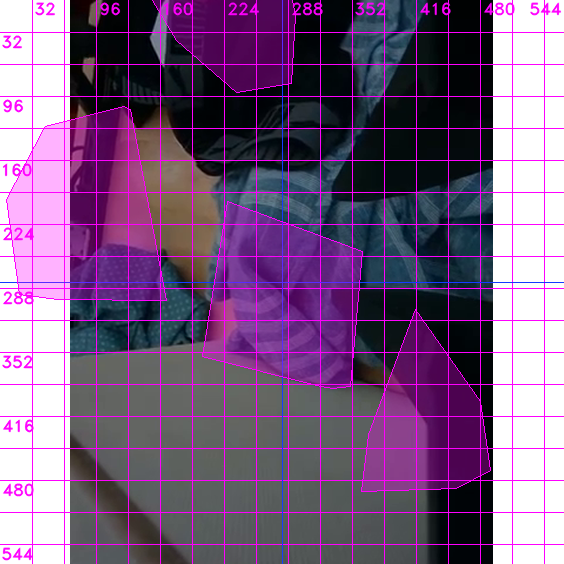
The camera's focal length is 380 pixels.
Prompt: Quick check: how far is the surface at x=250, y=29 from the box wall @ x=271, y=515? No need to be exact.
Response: 28 centimeters or so.

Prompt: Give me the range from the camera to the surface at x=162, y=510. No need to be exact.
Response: Depth: 12 centimeters.

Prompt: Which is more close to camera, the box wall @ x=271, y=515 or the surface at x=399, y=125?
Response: The surface at x=399, y=125 is the nearer one.

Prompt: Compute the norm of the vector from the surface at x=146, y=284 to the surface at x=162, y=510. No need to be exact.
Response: Looks like 35 centimeters.

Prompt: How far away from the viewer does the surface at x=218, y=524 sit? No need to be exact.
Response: The surface at x=218, y=524 sits about 11 centimeters away.

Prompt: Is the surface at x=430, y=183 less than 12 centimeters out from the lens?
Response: Yes

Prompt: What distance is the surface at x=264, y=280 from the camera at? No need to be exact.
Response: That's 22 centimeters.

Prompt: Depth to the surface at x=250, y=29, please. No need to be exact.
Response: Roughly 26 centimeters.

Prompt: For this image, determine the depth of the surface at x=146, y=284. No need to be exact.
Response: Estimated at 44 centimeters.

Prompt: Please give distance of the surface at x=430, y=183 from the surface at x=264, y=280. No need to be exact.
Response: About 13 centimeters.

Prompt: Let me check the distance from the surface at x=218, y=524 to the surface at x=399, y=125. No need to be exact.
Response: Close to 12 centimeters.

